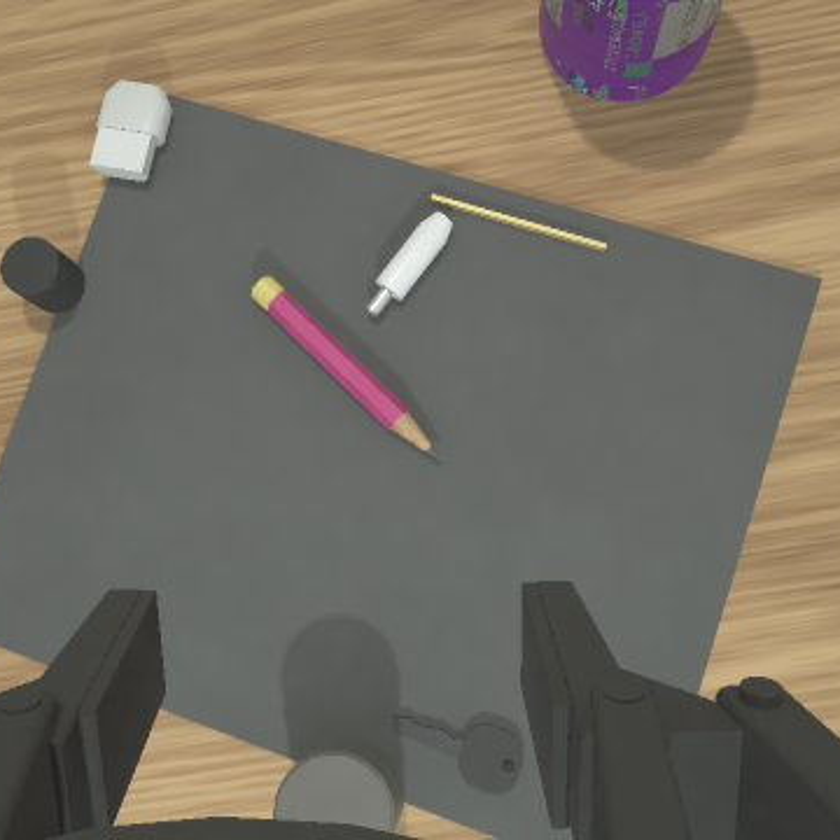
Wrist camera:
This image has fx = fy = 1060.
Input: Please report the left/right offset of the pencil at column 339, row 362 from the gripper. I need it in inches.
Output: From here, 0.5 in left.
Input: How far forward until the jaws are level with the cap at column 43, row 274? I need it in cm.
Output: 25.5 cm.
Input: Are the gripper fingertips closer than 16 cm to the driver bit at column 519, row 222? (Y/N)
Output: N.
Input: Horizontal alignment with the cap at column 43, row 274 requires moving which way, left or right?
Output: Left, as far as I can tell.
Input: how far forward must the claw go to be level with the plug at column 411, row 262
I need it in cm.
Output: Roughly 25.7 cm.
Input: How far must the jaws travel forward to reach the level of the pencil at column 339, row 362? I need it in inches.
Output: Something like 9.7 in.
